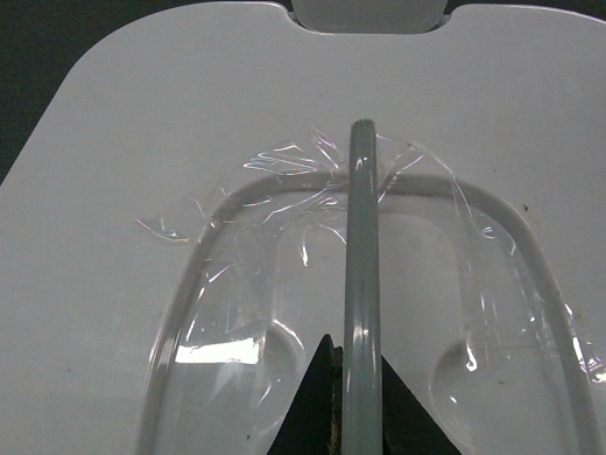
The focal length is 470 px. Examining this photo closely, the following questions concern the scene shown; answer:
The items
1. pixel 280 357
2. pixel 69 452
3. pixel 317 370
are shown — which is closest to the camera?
pixel 317 370

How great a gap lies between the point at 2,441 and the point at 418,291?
11.7cm

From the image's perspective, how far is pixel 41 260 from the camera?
0.15m

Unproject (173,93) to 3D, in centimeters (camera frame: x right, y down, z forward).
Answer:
(-4.7, -4.8, 17.1)

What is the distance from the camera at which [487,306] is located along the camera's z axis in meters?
0.13

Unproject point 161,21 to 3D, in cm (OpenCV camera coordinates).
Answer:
(-5.8, -8.5, 19.6)

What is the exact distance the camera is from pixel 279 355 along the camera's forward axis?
0.427ft

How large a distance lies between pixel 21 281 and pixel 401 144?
123 millimetres

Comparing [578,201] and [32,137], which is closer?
[578,201]

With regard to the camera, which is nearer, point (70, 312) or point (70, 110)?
point (70, 312)

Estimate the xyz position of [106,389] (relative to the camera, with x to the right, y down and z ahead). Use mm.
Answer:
(-46, 38, 108)

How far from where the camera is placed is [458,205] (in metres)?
0.14

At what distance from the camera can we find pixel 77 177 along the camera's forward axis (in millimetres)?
150

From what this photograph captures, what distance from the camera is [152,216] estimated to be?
13.7 cm

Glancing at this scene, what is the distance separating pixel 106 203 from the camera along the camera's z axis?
5.59 inches

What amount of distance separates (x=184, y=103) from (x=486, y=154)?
0.338 feet

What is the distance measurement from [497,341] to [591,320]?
24 mm

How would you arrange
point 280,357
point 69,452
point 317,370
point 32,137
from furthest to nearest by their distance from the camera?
point 32,137
point 280,357
point 69,452
point 317,370

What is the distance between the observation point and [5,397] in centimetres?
11.9

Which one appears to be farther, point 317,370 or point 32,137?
point 32,137

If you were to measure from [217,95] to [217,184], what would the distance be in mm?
45

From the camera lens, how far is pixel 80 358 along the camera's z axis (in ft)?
0.37

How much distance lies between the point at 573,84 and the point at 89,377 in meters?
0.18
